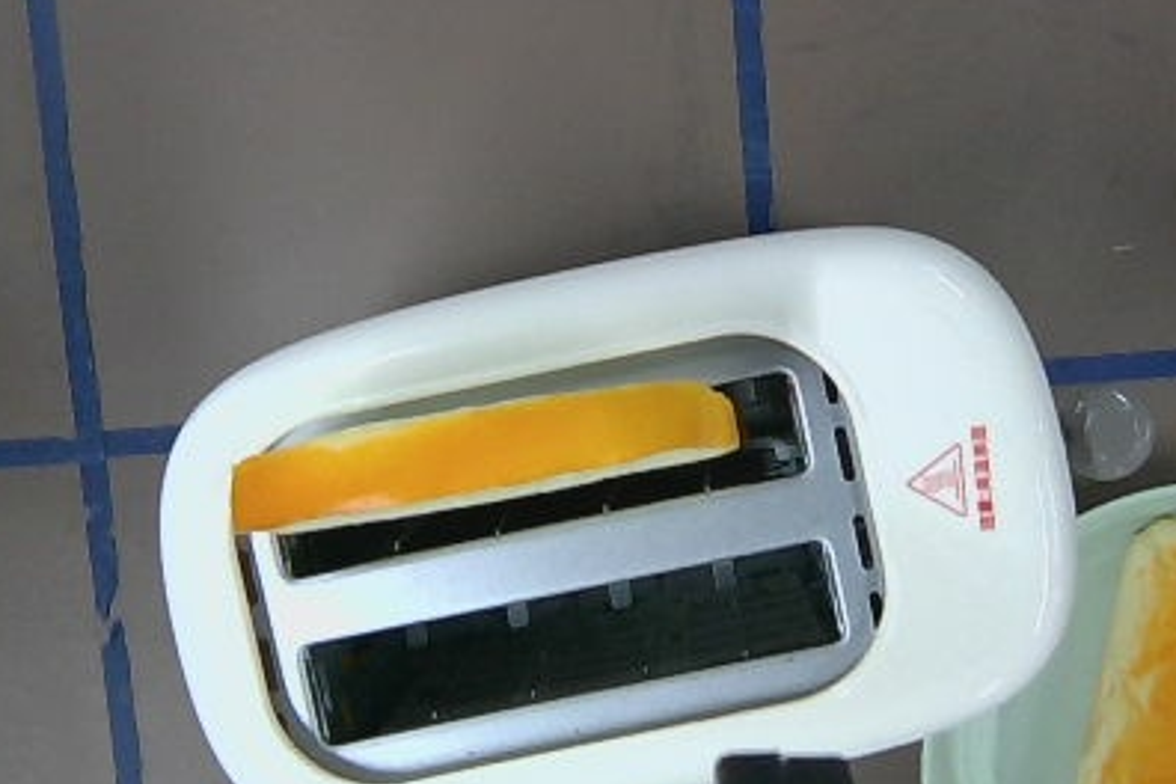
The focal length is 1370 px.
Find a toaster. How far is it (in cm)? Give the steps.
Location: (835, 586)
Endpoints: (173, 629), (1062, 440)
Size in pixels = sqrt((1062 - 173)^2 + (629 - 440)^2) = 909 px
Physical size: about 21.8 cm
Depth = focal length * physical size / size in pixels = 1370 * 21.8 / 909 = 32.9 cm
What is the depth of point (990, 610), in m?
0.326
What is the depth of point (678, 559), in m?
0.330
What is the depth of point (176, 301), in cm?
48.4
